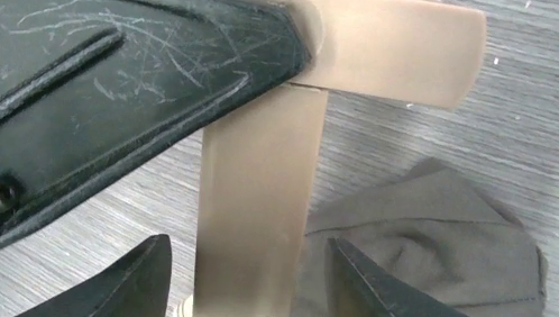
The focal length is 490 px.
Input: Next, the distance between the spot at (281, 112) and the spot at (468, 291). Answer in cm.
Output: Straight line: 14.0 cm.
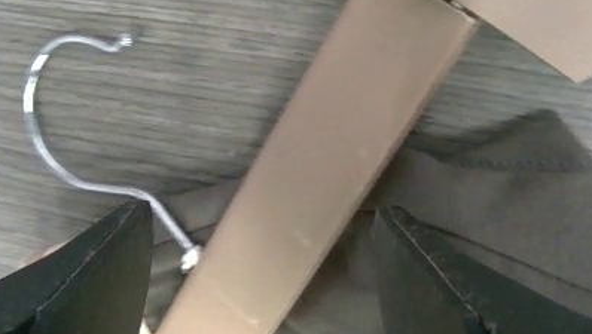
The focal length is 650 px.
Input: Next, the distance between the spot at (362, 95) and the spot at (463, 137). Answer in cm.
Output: Straight line: 3.5 cm.
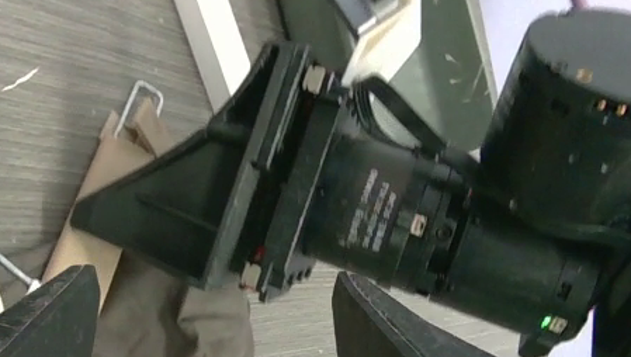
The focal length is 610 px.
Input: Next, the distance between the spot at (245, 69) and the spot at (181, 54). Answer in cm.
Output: Straight line: 4.2 cm.
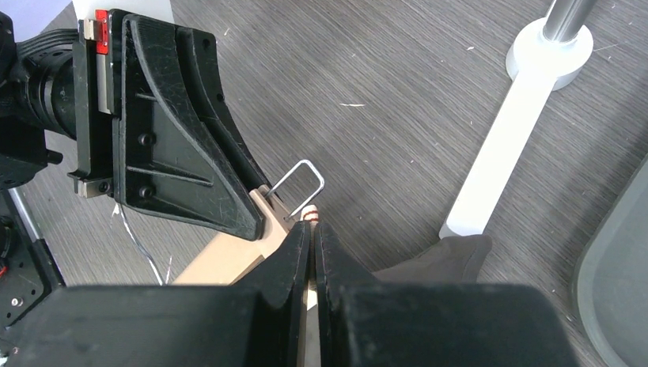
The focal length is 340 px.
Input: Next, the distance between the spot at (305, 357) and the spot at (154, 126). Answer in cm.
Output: Straight line: 23.3 cm.
